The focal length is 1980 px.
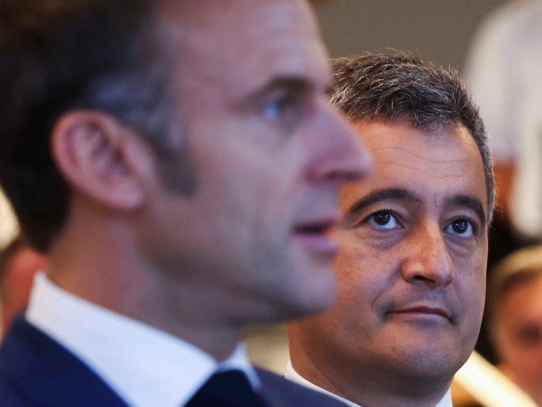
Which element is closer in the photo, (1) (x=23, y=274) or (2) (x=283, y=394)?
(2) (x=283, y=394)

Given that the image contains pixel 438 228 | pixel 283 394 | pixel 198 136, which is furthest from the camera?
pixel 438 228

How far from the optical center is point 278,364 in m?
7.10

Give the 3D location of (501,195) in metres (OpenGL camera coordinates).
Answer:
(0.80, 0.03, -6.87)

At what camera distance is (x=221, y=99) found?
1.68 m

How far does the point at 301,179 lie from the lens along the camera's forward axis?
170 cm

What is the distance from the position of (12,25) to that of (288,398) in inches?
22.2

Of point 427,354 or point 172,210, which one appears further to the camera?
point 427,354

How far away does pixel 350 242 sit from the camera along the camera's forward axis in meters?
2.53

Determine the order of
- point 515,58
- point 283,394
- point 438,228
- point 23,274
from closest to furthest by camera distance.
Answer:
point 283,394
point 438,228
point 23,274
point 515,58

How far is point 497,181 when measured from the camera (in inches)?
255

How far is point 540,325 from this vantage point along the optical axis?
478 cm

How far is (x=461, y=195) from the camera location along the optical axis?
2.50m

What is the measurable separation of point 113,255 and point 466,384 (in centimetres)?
191

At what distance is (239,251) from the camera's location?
169cm

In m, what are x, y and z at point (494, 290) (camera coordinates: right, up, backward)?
(0.56, -0.22, -5.02)

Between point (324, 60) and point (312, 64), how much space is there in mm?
61

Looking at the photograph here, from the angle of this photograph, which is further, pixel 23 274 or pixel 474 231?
pixel 23 274

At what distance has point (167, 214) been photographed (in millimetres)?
1692

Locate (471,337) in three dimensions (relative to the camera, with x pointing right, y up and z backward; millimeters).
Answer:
(252, -167, -2482)

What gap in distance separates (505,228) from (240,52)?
5127 millimetres

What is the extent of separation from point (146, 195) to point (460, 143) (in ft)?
3.15

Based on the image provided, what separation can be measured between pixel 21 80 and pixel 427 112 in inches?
38.7
